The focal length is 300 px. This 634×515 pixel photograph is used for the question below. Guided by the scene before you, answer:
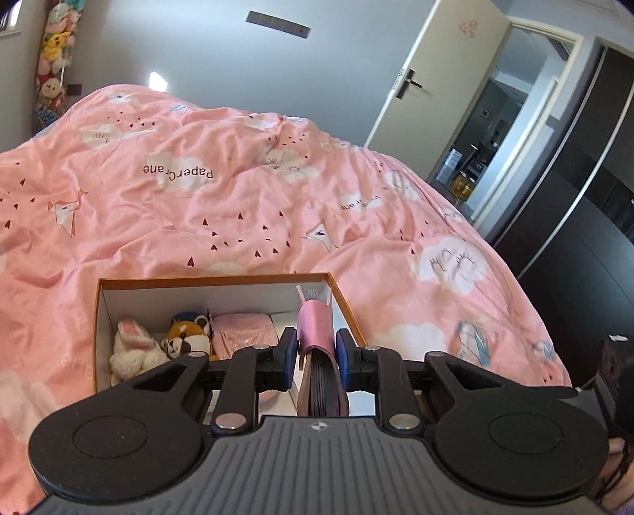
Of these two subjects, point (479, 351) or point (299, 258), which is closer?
point (479, 351)

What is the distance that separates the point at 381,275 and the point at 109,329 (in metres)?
0.462

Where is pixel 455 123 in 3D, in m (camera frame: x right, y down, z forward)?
(1.228, -1.261, 2.224)

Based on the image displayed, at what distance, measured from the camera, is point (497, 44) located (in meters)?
1.654

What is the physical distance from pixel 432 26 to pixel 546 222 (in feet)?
5.380

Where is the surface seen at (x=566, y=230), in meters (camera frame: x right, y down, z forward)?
(1.623, -0.222, 1.410)

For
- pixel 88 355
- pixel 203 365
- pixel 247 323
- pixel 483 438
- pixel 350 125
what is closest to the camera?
pixel 483 438

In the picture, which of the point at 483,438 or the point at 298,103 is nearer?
the point at 483,438

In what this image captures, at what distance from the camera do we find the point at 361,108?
204.4 cm

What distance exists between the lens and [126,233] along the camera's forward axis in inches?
16.91

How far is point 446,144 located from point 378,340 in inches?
100.91

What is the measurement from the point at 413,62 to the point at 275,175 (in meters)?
1.776

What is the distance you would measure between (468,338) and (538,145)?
2.015 m

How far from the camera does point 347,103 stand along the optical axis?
6.560 ft

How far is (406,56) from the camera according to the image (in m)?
1.754

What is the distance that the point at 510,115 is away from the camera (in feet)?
12.964

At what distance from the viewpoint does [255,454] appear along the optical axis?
5.0 cm

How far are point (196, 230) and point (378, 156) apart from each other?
1.064m

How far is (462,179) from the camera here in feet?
12.571

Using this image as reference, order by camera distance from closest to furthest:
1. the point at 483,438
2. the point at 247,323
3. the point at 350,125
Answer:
the point at 483,438, the point at 247,323, the point at 350,125

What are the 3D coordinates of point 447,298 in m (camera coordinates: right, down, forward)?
(0.261, 0.070, 0.554)

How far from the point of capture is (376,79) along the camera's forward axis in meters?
1.882
